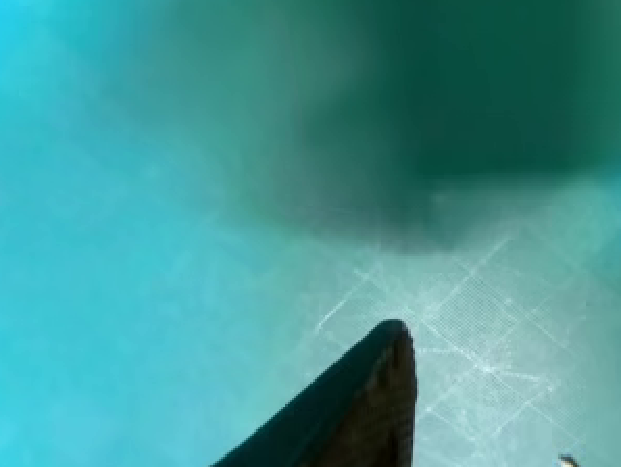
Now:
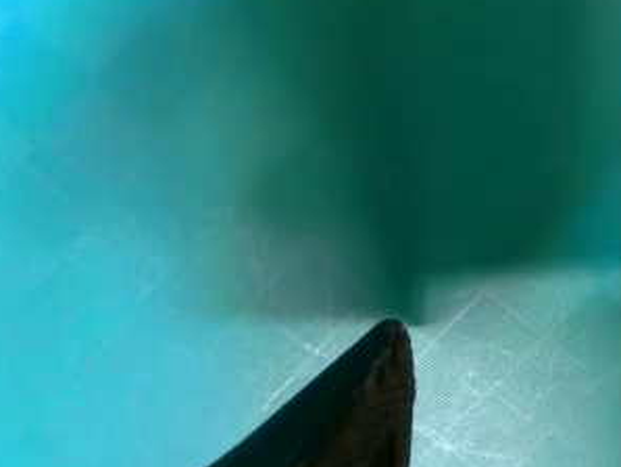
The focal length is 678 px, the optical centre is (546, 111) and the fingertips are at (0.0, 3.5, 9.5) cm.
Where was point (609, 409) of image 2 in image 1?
out of view
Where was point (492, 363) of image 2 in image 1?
[529, 291]
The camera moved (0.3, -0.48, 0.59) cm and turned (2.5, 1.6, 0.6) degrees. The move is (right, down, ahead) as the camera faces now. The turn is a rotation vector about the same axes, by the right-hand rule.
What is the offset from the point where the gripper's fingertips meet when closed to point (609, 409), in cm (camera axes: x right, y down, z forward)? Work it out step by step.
In image 1: out of view, so can't triangulate
Estimated depth: about 11.4 cm
Right of the camera = (x - centre x) * depth / focal length = (609 - 546) * 11.4 / 678 = 1.1 cm
Down from the camera = (y - centre y) * depth / focal length = (409 - 111) * 11.4 / 678 = 5.0 cm
From the fingertips = (right, down, depth) - fingertips = (1.1, 5.0, 11.4) - (0.0, 3.5, 9.5) = (1.1, 1.5, 1.9) cm
Between the fingers? no
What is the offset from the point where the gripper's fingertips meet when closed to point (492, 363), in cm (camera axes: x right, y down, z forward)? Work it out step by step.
In image 1: (529, 291)
Lens distortion: small
With the camera's turn undone = (529, 291) rotated by (-2.5, -1.6, -0.6) degrees = (512, 324)
Shift in y = 324 - 363 = -39 px
Pixels from centre = 324 - 111 = 213 px
Depth = (focal length * move down - pixels from centre * move ahead) / shift = (678 * (-0.48) - 213 * 0.59) / (-39) = (-325.44 - 125.67) / (-39) = -451.11 / (-39) = 11.6 cm
Right of the camera = (x - centre x) * depth / focal length = (492 - 546) * 11.6 / 678 = -0.9 cm
Down from the camera = (y - centre y) * depth / focal length = (363 - 111) * 11.6 / 678 = 4.3 cm
From the fingertips = (right, down, depth) - fingertips = (-0.9, 4.3, 11.6) - (0.0, 3.5, 9.5) = (-0.9, 0.8, 2.1) cm
Between the fingers? no
